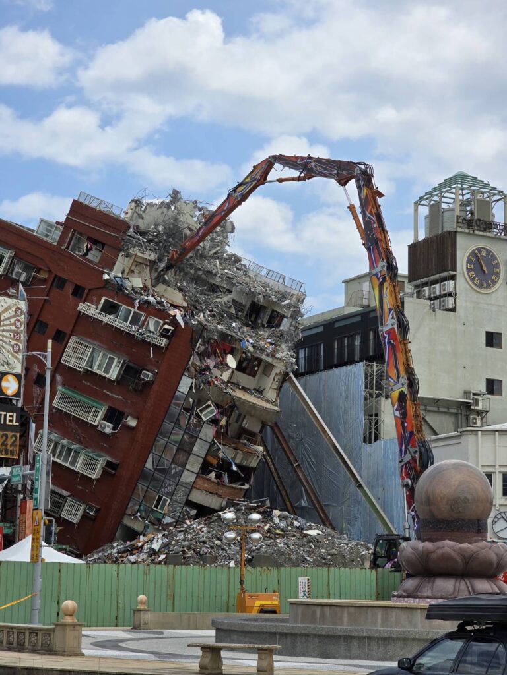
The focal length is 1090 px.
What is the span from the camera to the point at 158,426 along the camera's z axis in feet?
189

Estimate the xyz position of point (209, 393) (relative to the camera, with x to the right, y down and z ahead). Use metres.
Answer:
(-2.41, 3.10, 59.75)

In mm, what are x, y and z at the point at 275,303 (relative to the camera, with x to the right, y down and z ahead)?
(1348, -2072, 66250)

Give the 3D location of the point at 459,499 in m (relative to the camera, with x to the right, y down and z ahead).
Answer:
(5.54, 4.35, 29.20)

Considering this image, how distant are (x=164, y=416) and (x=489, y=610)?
147 ft

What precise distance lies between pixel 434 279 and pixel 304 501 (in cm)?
1905

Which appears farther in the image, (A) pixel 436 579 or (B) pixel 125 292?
(B) pixel 125 292

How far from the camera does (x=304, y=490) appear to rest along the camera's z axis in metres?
71.4

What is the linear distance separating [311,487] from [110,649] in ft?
134

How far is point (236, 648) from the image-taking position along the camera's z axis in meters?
21.3

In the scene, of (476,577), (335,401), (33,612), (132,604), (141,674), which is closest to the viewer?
(141,674)

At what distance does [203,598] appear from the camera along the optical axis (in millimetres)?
42656

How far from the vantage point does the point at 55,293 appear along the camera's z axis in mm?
60750

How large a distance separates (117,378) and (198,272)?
29.3 feet

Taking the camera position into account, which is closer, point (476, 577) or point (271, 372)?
point (476, 577)

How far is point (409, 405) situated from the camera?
46312 mm

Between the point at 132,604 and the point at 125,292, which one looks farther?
the point at 125,292

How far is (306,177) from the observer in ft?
182

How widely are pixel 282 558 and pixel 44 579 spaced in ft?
62.2

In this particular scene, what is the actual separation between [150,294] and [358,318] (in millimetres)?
24575

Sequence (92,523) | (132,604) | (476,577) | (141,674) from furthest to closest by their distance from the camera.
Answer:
(92,523)
(132,604)
(476,577)
(141,674)

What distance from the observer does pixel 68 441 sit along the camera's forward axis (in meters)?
58.4

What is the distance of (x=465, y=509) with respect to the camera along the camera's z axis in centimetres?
2914
